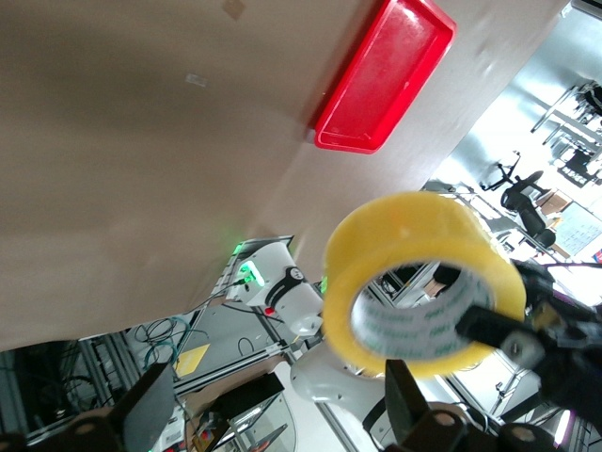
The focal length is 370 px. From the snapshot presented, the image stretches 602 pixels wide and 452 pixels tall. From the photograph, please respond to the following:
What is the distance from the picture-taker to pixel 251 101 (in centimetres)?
62.6

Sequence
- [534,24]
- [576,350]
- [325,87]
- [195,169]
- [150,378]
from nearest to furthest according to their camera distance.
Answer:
[150,378]
[576,350]
[195,169]
[325,87]
[534,24]

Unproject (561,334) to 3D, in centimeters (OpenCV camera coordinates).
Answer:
(22.7, 9.2, 31.8)

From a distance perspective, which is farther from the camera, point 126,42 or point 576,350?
point 126,42

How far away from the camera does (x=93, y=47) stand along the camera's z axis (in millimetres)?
428

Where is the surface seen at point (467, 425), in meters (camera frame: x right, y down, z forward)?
(0.046, 0.055, 0.103)

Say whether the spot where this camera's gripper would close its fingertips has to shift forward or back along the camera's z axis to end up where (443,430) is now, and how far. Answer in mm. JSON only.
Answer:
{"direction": "back", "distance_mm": 66}

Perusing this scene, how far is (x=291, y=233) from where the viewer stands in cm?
105.3

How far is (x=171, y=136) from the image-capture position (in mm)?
580

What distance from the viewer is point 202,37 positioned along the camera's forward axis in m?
0.50

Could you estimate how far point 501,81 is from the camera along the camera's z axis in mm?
1198

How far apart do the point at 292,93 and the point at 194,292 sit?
0.57 m

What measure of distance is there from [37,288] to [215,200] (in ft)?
1.15

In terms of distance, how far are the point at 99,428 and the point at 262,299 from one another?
0.89 m

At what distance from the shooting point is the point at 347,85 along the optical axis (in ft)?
2.33

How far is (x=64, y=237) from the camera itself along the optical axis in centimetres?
59.3

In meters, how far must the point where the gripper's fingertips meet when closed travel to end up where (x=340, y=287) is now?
0.18

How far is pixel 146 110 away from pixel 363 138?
54.7 centimetres

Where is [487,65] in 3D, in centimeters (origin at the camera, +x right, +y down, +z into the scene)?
(54.0, -48.3, 106.2)

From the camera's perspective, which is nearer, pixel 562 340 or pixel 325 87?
pixel 562 340

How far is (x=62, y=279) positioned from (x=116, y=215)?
0.535 feet

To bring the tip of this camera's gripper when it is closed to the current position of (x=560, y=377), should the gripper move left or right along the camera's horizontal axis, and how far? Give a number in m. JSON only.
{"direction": "right", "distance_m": 0.227}

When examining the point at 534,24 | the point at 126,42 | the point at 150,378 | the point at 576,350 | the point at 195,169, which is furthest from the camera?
the point at 534,24

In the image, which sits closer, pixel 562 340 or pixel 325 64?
pixel 562 340

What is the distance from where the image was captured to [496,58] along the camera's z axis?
1.07 metres

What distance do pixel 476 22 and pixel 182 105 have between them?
74.8 centimetres

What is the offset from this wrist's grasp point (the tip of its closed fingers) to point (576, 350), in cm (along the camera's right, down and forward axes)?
(23.9, 3.9, 14.0)
